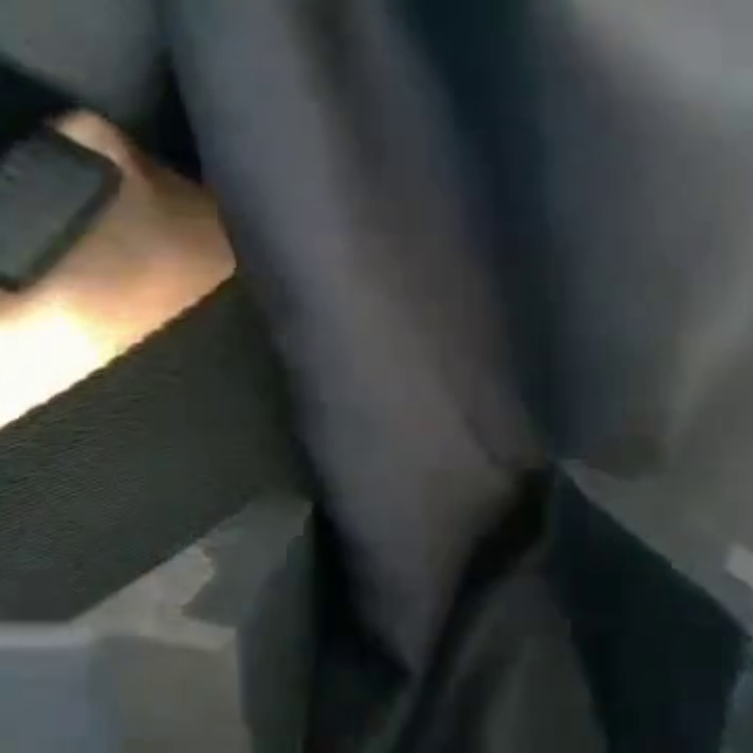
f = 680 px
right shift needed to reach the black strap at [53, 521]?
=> No.
